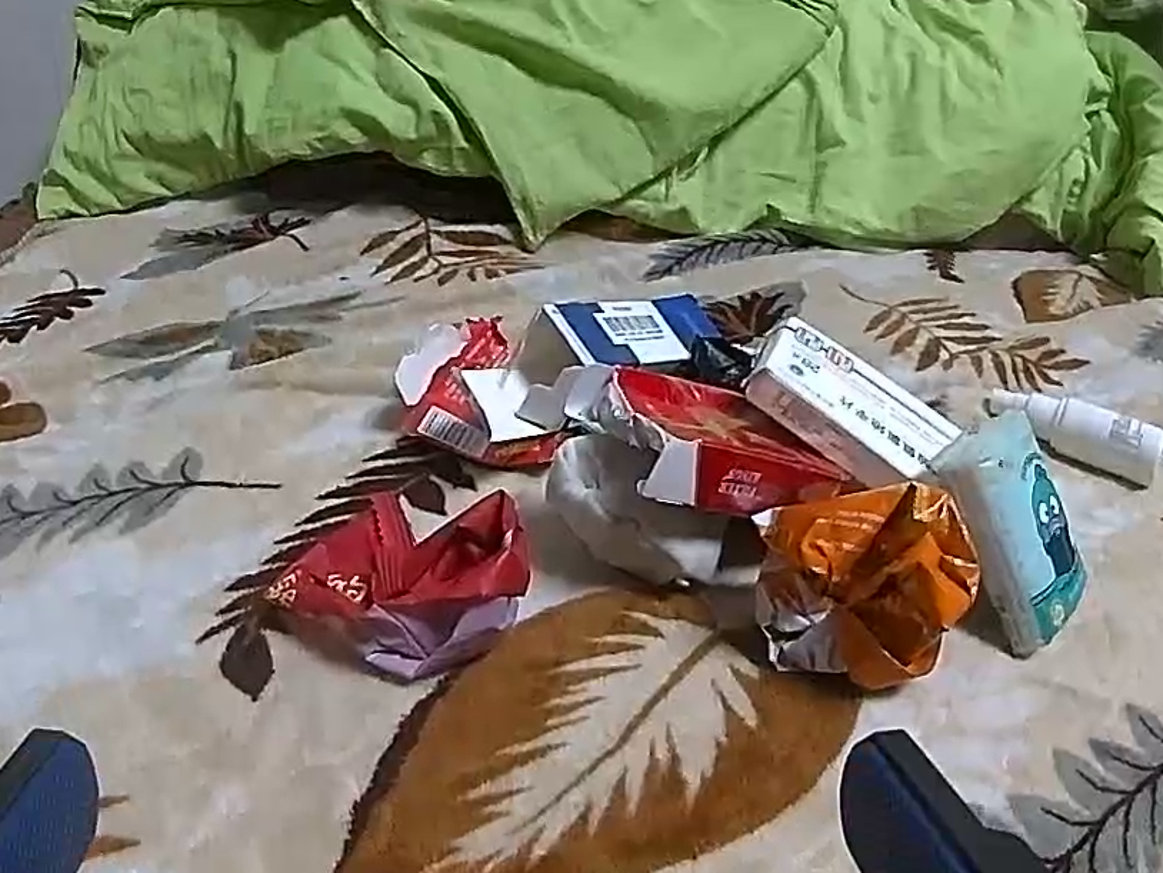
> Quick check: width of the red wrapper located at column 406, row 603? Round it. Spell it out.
Seven centimetres
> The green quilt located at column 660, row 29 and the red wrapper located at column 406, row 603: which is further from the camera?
The green quilt
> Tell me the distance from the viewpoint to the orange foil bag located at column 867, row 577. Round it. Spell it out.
Twenty-three centimetres
